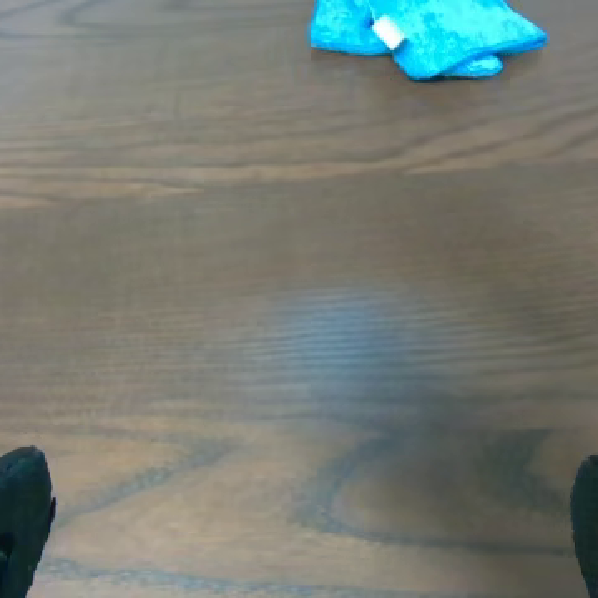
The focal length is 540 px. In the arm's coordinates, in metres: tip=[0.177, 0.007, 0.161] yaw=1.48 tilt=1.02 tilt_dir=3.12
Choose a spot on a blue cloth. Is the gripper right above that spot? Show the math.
Blue cloth: pixel (460, 32)
Spot straight below the gripper: (350, 589)
Gap right in the picture ≈ 0.095 m
Gap up in the picture ≈ 0.352 m
Picture right, in the arm's axes = (cos(yaw), sin(yaw)) = (cos(1.48), sin(1.48)) = (0.091, 0.996)
Picture up, in the arm's axes = (-sin(yaw), cos(yaw)) = (-0.996, 0.091)
Move = gap right * picture right + gap up * picture up = 0.095 * (0.091, 0.996) + 0.352 * (-0.996, 0.091) = (-0.342, 0.127) m
New position = tip + move = (0.177, 0.007) + (-0.342, 0.127) = (-0.165, 0.134) m
Length of the move = sqrt((-0.342)^2 + 0.127^2) = 0.365 m
Lined up (within 0.02 m)? 0.365 >= 0.02, so no
